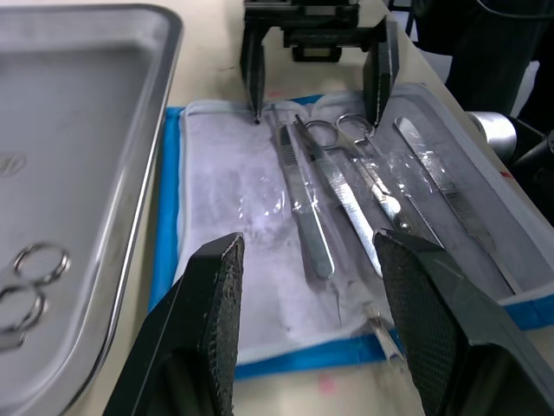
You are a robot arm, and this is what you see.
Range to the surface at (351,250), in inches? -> 6.3 in
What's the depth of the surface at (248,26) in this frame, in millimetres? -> 233 mm
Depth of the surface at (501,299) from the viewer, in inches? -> 5.7 in
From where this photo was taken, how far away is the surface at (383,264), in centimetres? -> 9.8 cm
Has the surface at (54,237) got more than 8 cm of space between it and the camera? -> yes
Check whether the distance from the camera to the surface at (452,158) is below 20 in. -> yes
